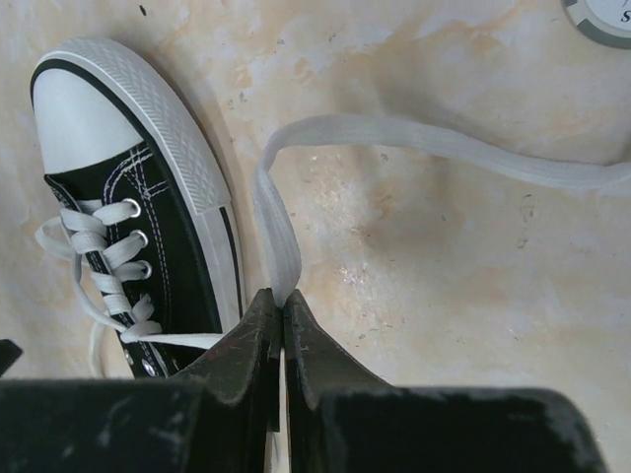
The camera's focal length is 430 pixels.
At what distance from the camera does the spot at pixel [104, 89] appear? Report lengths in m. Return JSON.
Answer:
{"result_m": 0.171}
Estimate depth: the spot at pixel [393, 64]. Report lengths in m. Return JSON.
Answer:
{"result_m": 0.148}
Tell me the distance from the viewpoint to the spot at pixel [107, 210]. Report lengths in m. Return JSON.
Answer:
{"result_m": 0.184}
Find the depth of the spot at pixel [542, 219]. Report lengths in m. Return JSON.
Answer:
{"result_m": 0.141}
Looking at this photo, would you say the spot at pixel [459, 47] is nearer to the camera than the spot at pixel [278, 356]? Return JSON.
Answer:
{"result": false}
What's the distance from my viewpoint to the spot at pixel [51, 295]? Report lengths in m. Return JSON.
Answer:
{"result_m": 0.308}
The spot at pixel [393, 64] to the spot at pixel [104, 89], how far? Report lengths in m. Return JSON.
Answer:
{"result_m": 0.117}
